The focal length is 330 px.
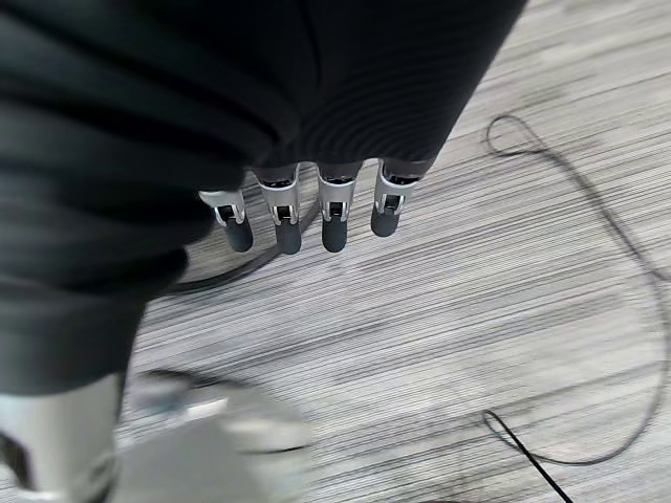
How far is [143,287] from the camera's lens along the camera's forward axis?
0.076 metres

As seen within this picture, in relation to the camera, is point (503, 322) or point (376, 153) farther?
point (503, 322)

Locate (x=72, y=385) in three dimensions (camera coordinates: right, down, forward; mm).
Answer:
(-67, 32, 90)

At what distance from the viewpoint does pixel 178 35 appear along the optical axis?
40 millimetres

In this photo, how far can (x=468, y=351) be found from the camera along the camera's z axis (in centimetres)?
62.6

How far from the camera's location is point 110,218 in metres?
0.056

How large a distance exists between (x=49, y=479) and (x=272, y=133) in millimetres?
152

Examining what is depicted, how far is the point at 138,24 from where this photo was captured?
3.9 cm

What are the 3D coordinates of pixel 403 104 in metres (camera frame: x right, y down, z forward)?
(0.018, -0.035, 0.072)

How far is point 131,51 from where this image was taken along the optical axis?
40 millimetres

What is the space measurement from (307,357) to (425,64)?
1.976 feet

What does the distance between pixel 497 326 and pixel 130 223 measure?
686 millimetres

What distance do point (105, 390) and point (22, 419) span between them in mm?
22

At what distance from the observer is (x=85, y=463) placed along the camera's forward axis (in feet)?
0.427

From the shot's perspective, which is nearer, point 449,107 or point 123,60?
point 123,60

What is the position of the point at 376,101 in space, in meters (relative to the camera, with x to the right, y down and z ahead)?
(0.012, -0.035, 0.069)

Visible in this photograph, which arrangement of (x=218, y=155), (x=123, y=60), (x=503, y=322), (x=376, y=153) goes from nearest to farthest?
(x=123, y=60) → (x=218, y=155) → (x=376, y=153) → (x=503, y=322)

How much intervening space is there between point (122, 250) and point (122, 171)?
1.7 centimetres

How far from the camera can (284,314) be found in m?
0.635

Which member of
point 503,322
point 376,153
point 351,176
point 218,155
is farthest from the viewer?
point 503,322

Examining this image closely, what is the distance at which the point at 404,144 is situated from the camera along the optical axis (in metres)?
0.091

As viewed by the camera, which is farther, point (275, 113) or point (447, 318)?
point (447, 318)

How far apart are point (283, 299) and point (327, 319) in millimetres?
93
